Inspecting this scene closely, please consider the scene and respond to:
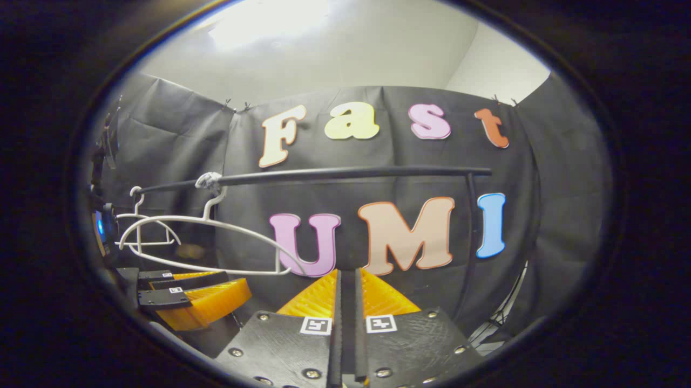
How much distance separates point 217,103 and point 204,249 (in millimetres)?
914

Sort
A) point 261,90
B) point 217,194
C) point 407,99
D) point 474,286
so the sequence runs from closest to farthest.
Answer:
point 217,194
point 474,286
point 407,99
point 261,90

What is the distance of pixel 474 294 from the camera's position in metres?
0.487

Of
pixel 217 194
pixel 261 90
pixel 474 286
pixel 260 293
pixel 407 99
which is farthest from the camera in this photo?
pixel 261 90

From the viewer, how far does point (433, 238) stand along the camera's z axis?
552 millimetres

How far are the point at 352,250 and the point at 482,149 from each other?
792 mm

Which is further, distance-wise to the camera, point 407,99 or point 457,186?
point 407,99

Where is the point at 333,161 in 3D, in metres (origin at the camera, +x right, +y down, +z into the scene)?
(-0.053, -0.170, 0.680)

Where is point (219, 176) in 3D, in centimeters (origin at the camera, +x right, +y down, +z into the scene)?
(-23.2, -4.6, 25.1)

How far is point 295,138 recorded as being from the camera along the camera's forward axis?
75.0 centimetres

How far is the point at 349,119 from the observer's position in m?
0.735

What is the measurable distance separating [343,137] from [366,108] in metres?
0.227

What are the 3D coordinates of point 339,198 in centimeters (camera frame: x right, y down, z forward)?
(-2.5, -0.1, 63.8)

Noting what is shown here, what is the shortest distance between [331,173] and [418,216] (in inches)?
17.27

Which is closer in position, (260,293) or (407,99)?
(260,293)

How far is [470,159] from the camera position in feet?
1.977

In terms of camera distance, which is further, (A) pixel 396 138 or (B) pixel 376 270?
(A) pixel 396 138

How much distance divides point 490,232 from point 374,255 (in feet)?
1.679

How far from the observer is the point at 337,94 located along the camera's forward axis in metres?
0.799

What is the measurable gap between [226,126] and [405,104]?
1.017 meters

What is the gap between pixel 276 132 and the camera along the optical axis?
778 millimetres

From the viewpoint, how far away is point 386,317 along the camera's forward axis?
6.5 cm

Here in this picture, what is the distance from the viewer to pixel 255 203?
27.79 inches
